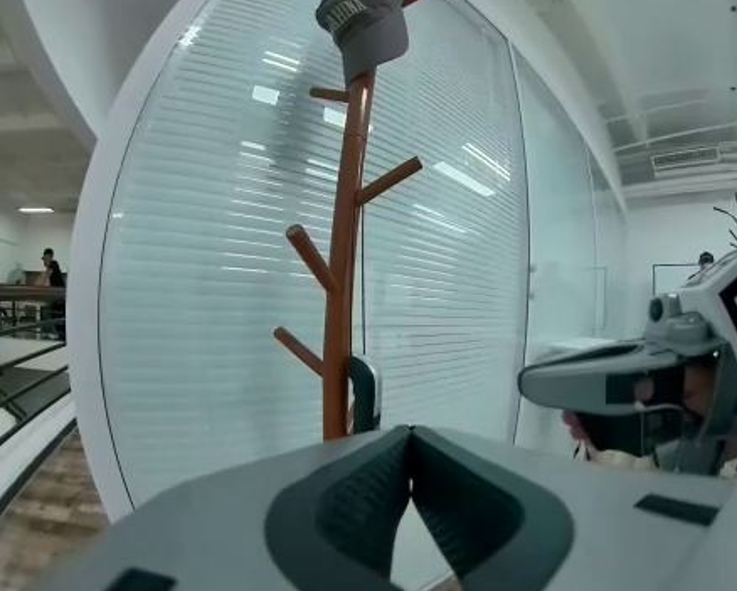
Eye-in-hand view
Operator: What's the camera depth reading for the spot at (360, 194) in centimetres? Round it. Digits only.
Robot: 29
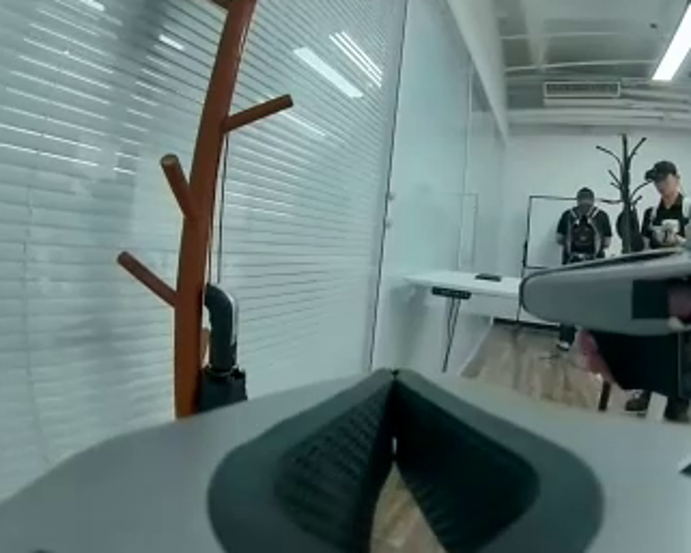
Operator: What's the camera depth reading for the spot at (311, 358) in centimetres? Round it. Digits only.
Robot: 84
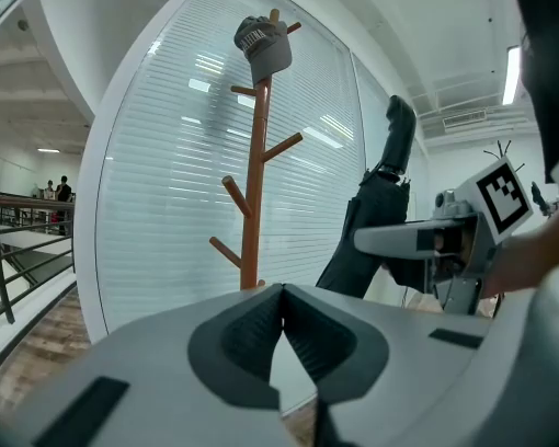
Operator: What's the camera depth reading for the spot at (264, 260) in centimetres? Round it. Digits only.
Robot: 51
